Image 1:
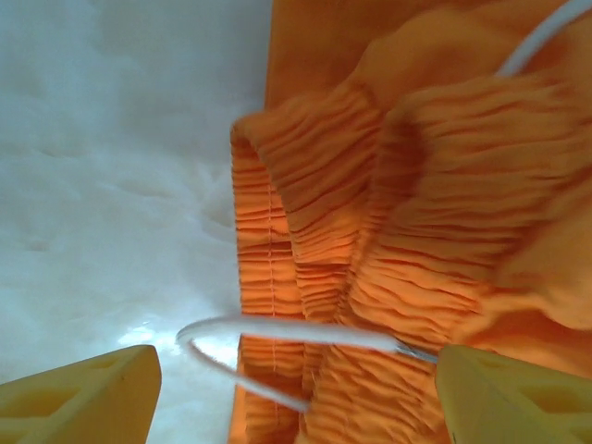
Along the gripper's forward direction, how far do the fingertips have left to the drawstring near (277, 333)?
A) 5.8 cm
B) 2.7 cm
B
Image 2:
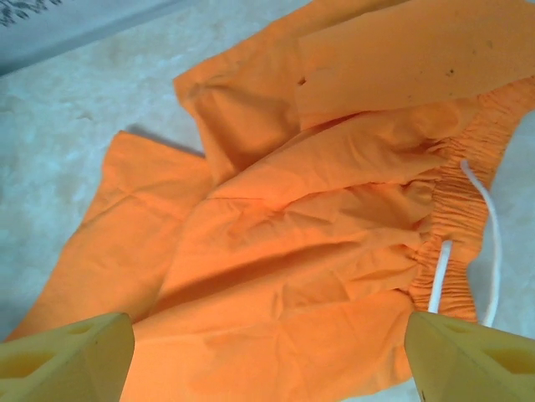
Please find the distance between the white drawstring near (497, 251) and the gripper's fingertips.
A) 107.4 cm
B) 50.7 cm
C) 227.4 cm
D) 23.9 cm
D
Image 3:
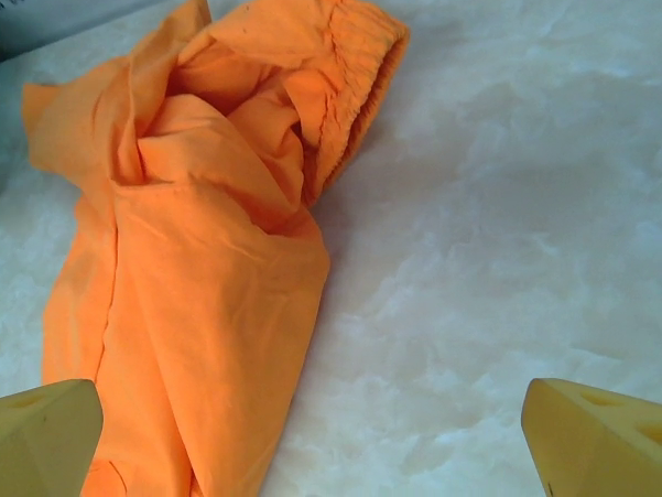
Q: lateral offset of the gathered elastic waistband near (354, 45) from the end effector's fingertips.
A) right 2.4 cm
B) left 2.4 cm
A
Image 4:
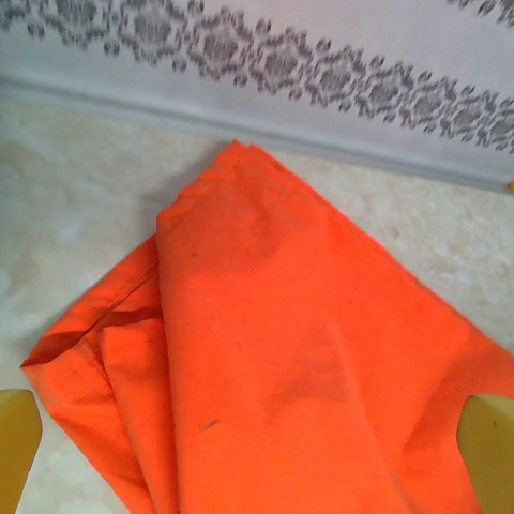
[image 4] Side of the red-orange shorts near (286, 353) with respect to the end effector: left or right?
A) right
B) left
A
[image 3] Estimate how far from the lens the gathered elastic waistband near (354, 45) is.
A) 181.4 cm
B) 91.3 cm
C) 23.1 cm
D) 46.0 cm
C
